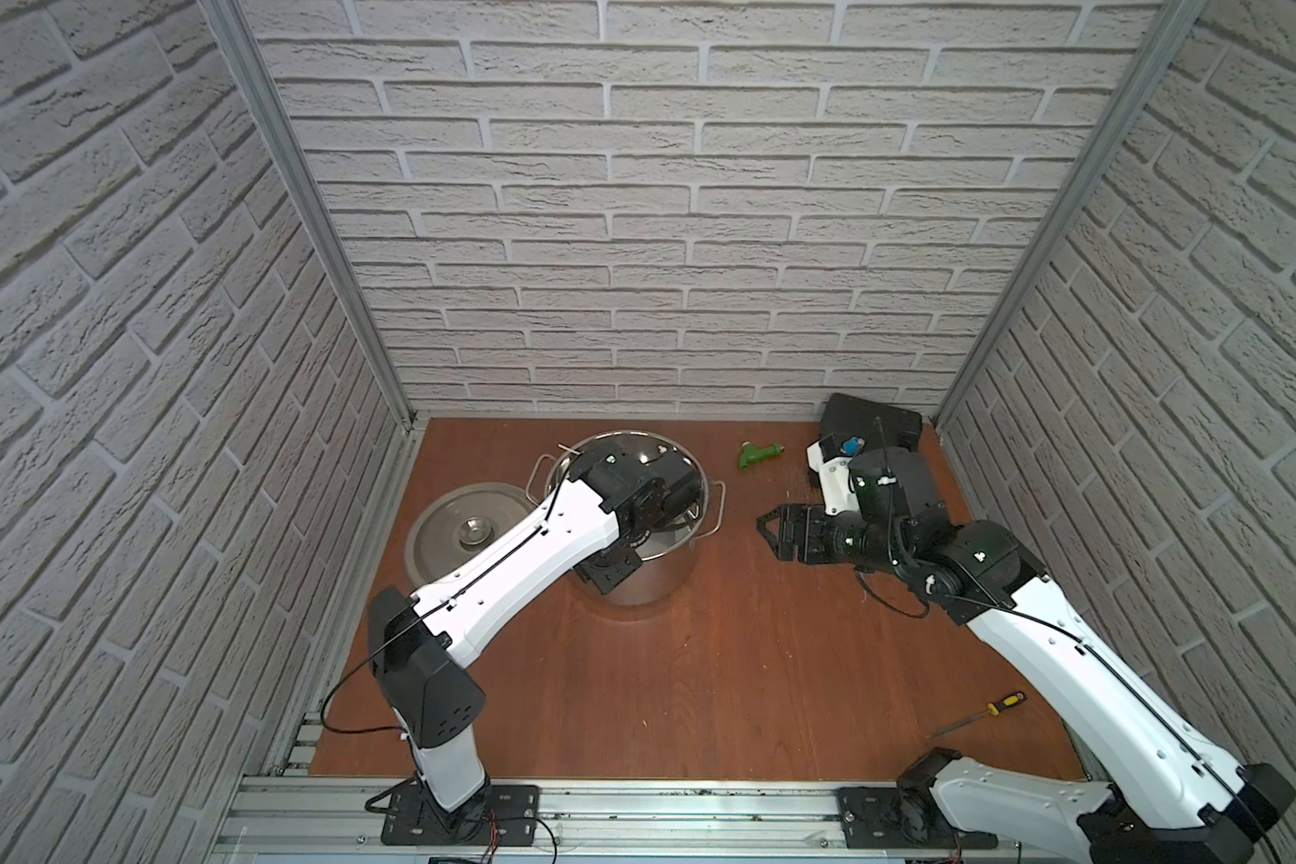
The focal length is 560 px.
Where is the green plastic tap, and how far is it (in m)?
(749, 453), 1.155 m
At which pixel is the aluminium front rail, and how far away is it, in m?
(588, 820), 0.772 m
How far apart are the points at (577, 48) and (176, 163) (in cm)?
50.3
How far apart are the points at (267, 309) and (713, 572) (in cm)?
80.5
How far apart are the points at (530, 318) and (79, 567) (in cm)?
74.0
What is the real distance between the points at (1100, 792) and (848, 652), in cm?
42.1
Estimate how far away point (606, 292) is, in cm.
104.0
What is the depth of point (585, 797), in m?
0.784
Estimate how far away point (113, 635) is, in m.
0.580
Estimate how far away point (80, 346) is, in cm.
53.5
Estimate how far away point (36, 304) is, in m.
0.496
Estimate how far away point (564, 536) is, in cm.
49.0
